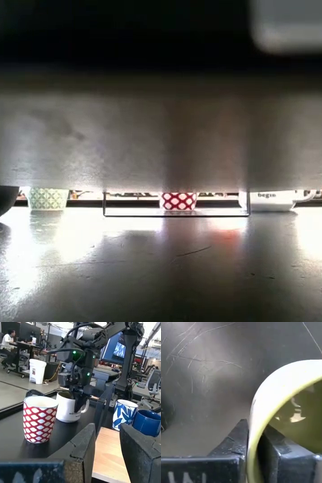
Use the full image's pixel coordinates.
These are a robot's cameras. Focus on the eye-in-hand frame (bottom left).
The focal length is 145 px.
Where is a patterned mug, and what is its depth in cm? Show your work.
Pixel: (40, 418)
Opposite edges: (38, 443), (41, 394)
Size in pixels = sqrt((41 - 38)^2 + (443 - 394)^2) = 49 px
Real size ≈ 13.1 cm
Depth = focal length * real size / size in pixels = 145 * 13.1 / 49 = 38.8 cm
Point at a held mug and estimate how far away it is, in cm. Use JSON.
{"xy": [68, 407], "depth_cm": 51.1}
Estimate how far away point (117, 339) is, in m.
1.06
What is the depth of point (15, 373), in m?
4.45
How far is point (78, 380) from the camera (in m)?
0.45
